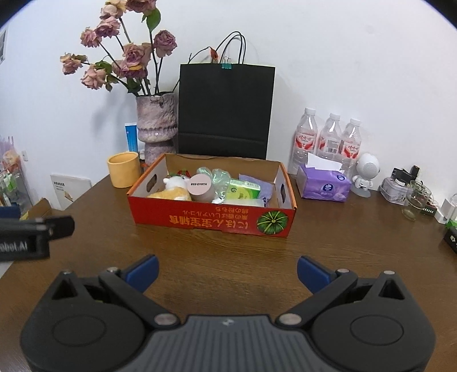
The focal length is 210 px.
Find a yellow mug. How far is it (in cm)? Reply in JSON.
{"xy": [124, 168], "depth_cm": 52.0}
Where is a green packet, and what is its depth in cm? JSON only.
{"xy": [238, 189], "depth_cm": 42.3}
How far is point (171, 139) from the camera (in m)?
0.647
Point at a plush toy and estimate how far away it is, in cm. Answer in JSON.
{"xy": [175, 190], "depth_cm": 42.5}
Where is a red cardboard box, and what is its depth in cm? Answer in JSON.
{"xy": [273, 220], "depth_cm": 38.5}
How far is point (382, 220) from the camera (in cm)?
47.5
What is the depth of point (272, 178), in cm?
58.1
